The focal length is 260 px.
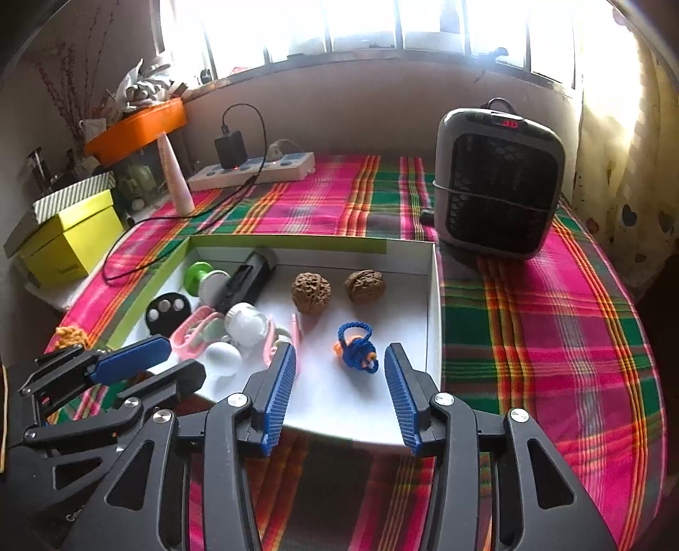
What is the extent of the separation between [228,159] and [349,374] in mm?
432

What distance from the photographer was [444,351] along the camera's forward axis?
6.39 inches

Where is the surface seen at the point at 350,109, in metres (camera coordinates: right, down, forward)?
(0.027, -0.345, 0.432)

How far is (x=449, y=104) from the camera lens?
379 mm

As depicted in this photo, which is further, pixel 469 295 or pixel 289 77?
pixel 289 77

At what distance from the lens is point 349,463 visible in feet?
0.391

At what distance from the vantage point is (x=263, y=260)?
0.217 m

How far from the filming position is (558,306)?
169 mm

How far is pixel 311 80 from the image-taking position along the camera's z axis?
403 mm

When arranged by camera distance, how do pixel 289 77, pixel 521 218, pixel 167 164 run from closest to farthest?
pixel 521 218 → pixel 167 164 → pixel 289 77

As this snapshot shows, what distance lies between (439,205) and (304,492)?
23.7cm

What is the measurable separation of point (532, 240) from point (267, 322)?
0.229 meters

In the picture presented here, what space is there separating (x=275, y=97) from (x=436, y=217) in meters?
0.450

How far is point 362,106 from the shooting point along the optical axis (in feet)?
1.386

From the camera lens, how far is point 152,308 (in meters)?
0.185

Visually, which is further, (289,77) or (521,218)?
(289,77)

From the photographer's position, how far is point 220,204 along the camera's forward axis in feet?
1.202

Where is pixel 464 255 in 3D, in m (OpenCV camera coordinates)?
(0.120, -0.027, 0.224)

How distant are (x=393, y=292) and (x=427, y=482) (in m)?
0.139

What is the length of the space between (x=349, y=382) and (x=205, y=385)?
0.334 ft

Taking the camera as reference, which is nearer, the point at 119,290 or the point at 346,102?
the point at 119,290

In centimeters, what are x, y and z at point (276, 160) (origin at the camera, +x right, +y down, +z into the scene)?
(-10.6, -21.4, 40.7)

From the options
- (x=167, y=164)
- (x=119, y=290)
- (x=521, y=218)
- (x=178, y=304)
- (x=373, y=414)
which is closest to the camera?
(x=373, y=414)
